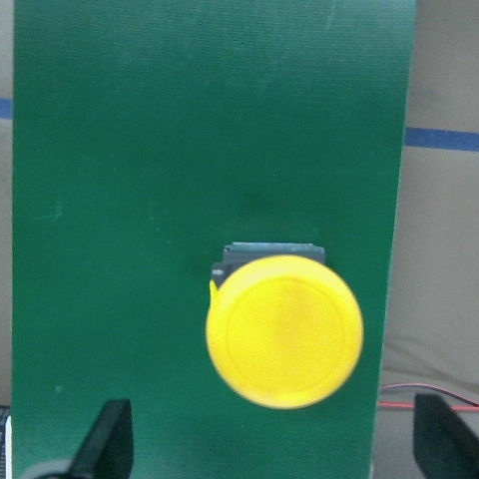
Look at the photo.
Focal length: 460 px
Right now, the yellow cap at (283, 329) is 3.8cm from the gripper tips.
